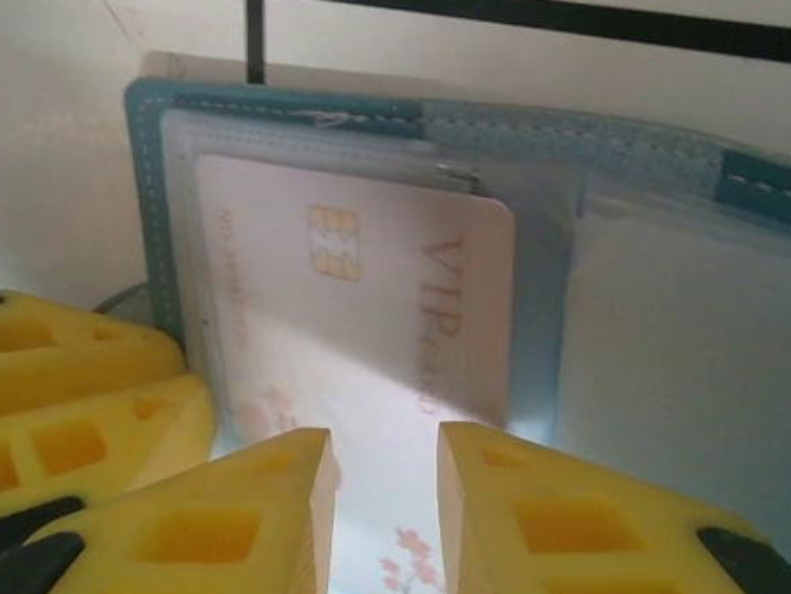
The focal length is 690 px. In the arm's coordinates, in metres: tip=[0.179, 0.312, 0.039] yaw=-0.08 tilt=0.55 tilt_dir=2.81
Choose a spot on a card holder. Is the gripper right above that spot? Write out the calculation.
Card holder: at (729, 294)
Going straight down, the gripper lands at: (433, 404)
Offset right in the picture ≈ 0.036 m
Offset up in the picture ≈ 0.021 m
Picture right, in the arm's axes = (cos(yaw), sin(yaw)) = (cos(-0.08), sin(-0.08)) = (0.997, -0.080)
Picture up, in the arm's axes = (-sin(yaw), cos(yaw)) = (0.080, 0.997)
Move = offset right × picture right + offset up × picture up = 0.036 × (0.997, -0.080) + 0.021 × (0.080, 0.997) = (0.038, 0.018) m
Goal = tip + move = (0.179, 0.312) + (0.038, 0.018) = (0.217, 0.330) m
Distance to move = √(0.038² + 0.018²) = 0.042 m
Lined up (within 0.02 m)? 0.042 ≥ 0.02, so no
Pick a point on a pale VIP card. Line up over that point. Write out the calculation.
Pale VIP card: at (364, 290)
Going straight down, the gripper lands at: (433, 404)
Offset right in the picture ≈ -0.011 m
Offset up in the picture ≈ 0.017 m
Picture right, in the arm's axes = (cos(yaw), sin(yaw)) = (cos(-0.08), sin(-0.08)) = (0.997, -0.080)
Picture up, in the arm's axes = (-sin(yaw), cos(yaw)) = (0.080, 0.997)
Move = offset right × picture right + offset up × picture up = -0.011 × (0.997, -0.080) + 0.017 × (0.080, 0.997) = (-0.010, 0.018) m
Goal = tip + move = (0.179, 0.312) + (-0.010, 0.018) = (0.169, 0.330) m
Distance to move = √((-0.010)² + 0.018²) = 0.021 m
Already lined up (within 0.02 m)? 0.021 ≥ 0.02, so no
